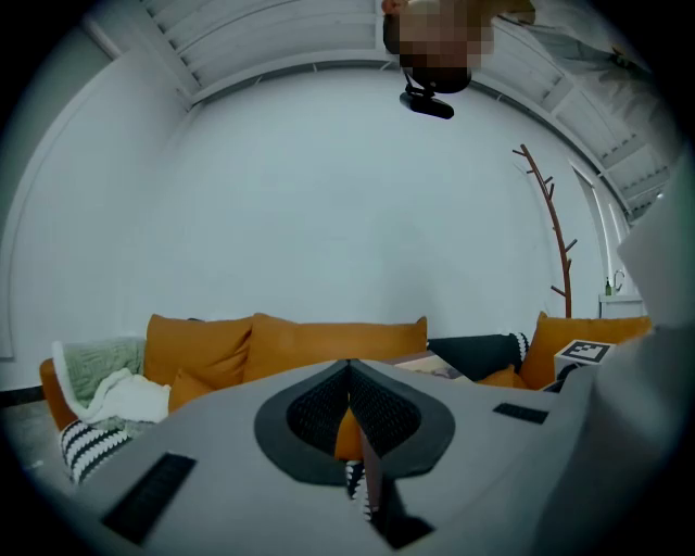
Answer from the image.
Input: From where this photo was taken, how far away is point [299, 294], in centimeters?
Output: 63.8 cm
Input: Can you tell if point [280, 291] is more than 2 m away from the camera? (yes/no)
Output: No
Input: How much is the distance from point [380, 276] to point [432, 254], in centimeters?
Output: 23.9 cm
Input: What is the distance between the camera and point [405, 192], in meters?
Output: 0.674 m
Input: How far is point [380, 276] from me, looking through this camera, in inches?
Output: 24.9 in
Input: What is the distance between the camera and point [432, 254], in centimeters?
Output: 62.5 cm
